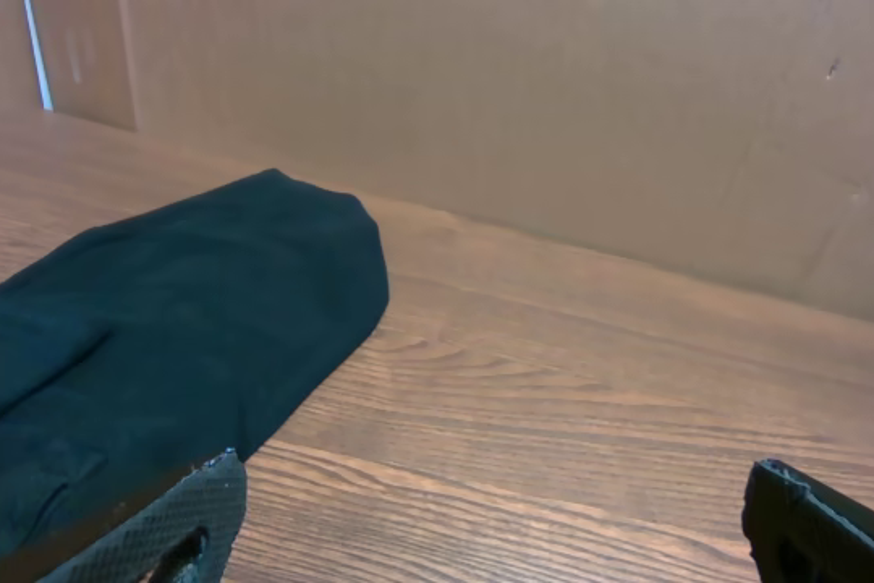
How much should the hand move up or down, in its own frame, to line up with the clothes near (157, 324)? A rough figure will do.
Move the gripper 87 millimetres down.
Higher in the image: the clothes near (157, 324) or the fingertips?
In the image, the clothes near (157, 324) appears higher than the fingertips.
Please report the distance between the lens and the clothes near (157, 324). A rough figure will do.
Maybe 321 millimetres.
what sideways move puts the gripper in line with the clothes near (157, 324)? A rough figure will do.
210 millimetres left, approximately.
